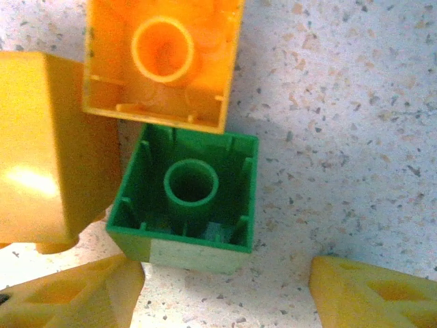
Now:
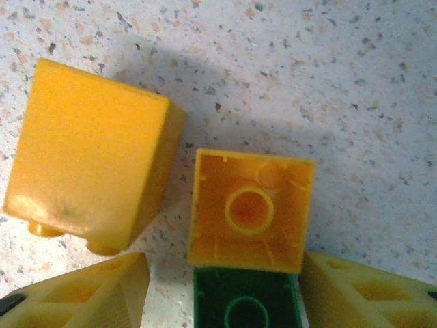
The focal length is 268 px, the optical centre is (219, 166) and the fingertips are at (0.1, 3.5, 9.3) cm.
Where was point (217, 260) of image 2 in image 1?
[121, 110]
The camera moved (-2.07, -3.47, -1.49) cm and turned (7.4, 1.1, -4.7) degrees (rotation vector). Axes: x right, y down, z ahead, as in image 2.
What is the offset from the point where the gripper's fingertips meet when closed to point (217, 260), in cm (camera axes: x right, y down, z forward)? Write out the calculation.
Match in image 1: (121, 110)
Lens distortion: small
Without the rotation = (121, 110) rotated by (-7.4, -1.1, 4.7) degrees = (121, 137)
Disparity in y = 137 - 260 = -123 px
Pixels from centre = 137 - 166 = -29 px
Depth = (focal length * move down - pixels from centre * move ahead) / disparity = (268 * (-3.47) - (-29) * (-1.49)) / (-123) = (-929.96 - 43.21) / (-123) = -973.17 / (-123) = 7.9 cm
Right of the camera = (x - centre x) * depth / focal length = (217 - 219) * 7.9 / 268 = -0.1 cm
Down from the camera = (y - centre y) * depth / focal length = (260 - 166) * 7.9 / 268 = 2.8 cm
Offset = (right, down, depth) - fingertips = (-0.1, 2.8, 7.9) - (0.1, 3.5, 9.3) = (-0.2, -0.7, -1.4) cm
Is that point where the fingertips would close? maybe
